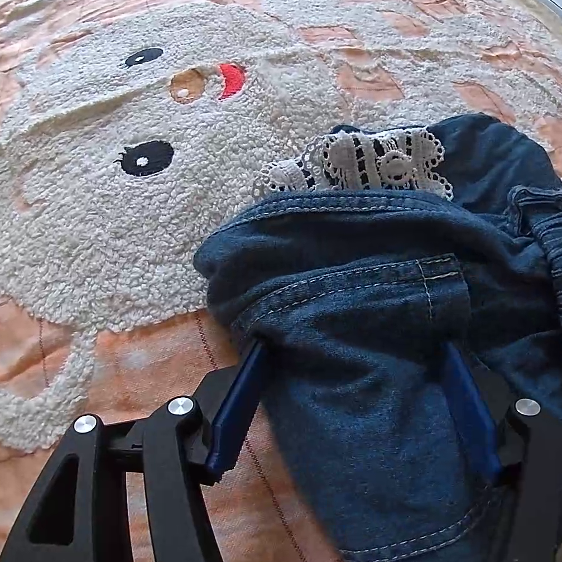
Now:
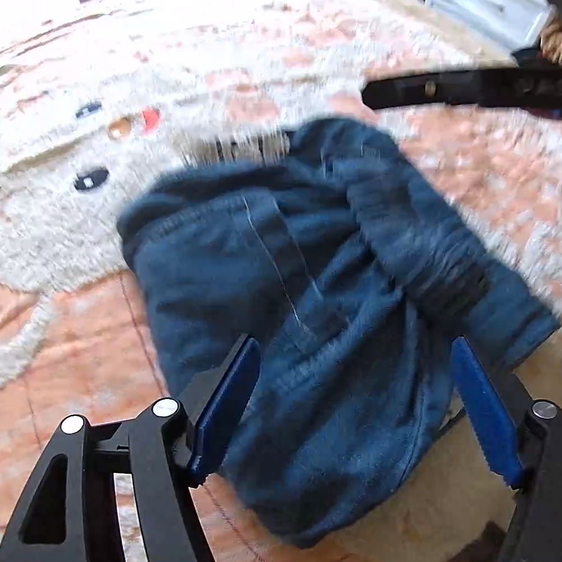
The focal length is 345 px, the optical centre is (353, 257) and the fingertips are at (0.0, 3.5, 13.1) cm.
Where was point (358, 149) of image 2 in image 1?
[518, 168]
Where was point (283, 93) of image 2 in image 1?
[403, 69]
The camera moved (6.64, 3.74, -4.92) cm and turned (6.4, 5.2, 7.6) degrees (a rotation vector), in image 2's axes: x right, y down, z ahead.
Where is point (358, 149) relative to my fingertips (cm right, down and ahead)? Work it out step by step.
Same point in image 1: (518, 168)
Lens distortion: too large to triangulate
Estimated depth: about 23.6 cm
Right of the camera: about 0.4 cm
Down from the camera: about -7.6 cm
Offset = (right, down, depth) - fingertips = (0.4, -7.6, 23.6) - (0.0, 3.5, 13.1) = (0.4, -11.1, 10.5) cm
Between the fingers? no
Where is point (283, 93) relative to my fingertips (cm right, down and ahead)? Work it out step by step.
Same point in image 1: (403, 69)
Lens distortion: too large to triangulate
Estimated depth: about 29.9 cm
Right of the camera: about -6.7 cm
Down from the camera: about -15.7 cm
Offset = (right, down, depth) - fingertips = (-6.7, -15.7, 29.9) - (0.0, 3.5, 13.1) = (-6.7, -19.2, 16.8) cm
Between the fingers? no
